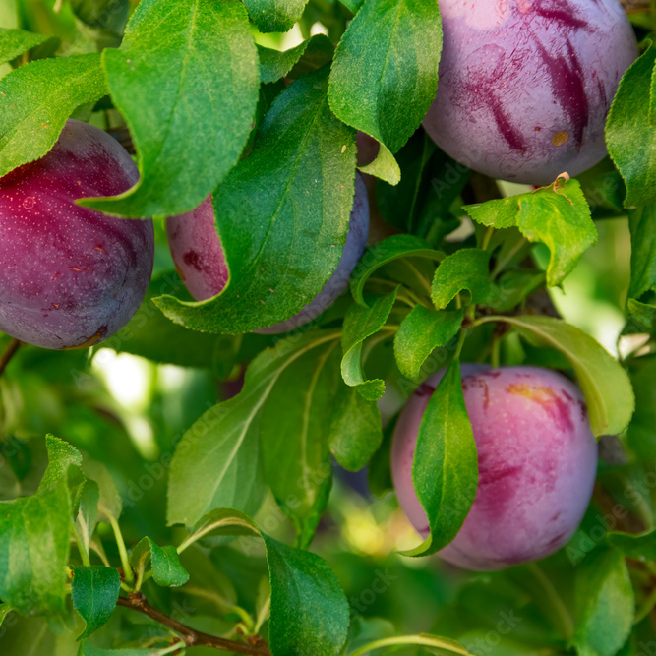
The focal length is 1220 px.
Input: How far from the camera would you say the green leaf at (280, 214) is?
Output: 0.263 m.
